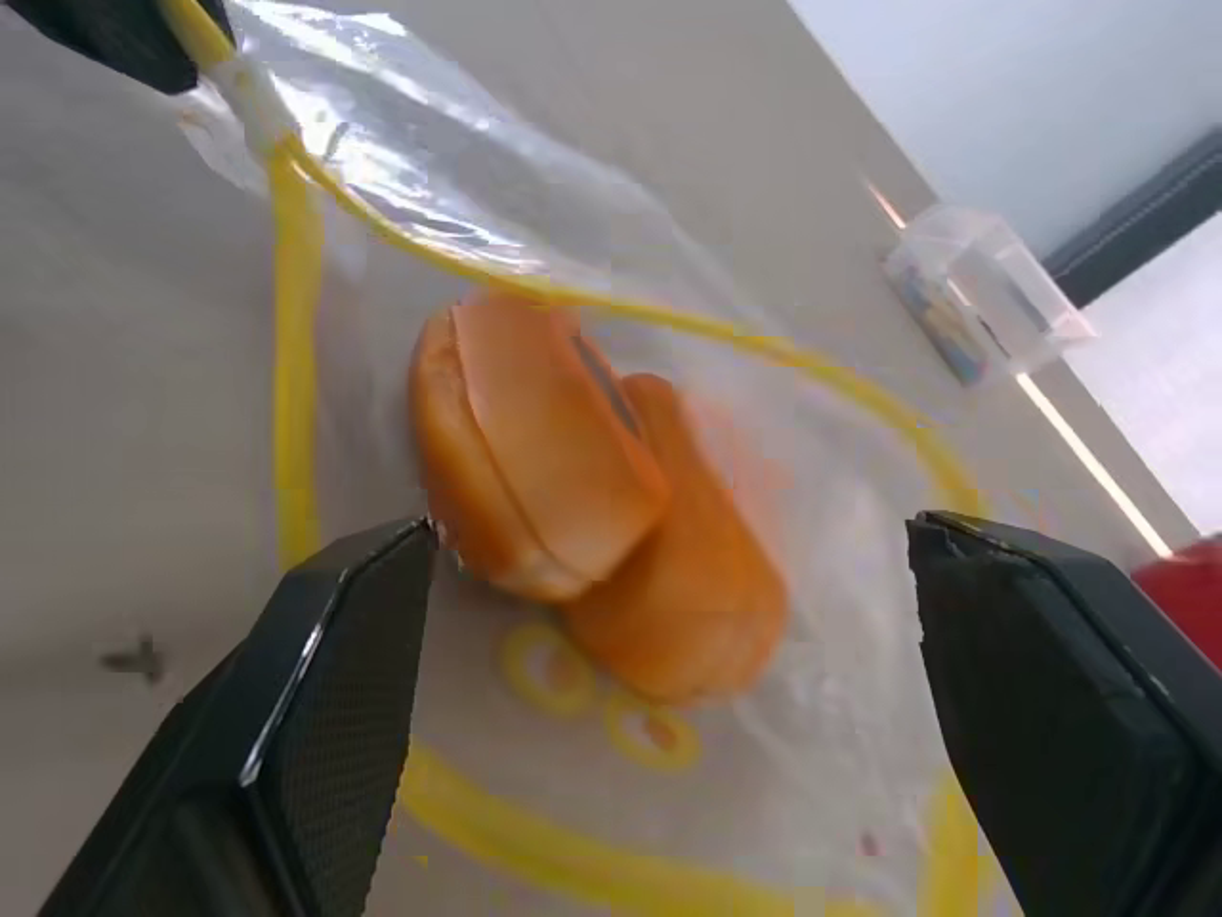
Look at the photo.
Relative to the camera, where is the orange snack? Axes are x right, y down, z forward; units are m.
(-0.011, 0.005, 0.143)
